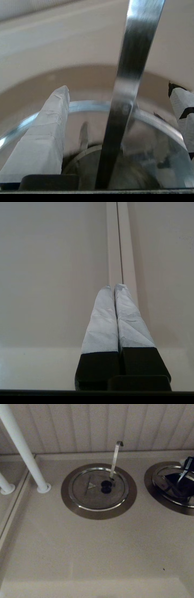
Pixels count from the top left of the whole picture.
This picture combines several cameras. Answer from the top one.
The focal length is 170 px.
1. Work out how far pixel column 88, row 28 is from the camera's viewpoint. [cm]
19.7 centimeters.
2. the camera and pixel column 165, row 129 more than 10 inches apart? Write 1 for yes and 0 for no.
0
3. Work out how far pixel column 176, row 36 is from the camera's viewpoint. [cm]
Roughly 18.3 centimeters from the viewpoint.
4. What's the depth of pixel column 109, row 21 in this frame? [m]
0.195 meters or so.
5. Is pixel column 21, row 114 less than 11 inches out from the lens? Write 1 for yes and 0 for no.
1
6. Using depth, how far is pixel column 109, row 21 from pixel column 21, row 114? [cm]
13.6 centimeters or so.
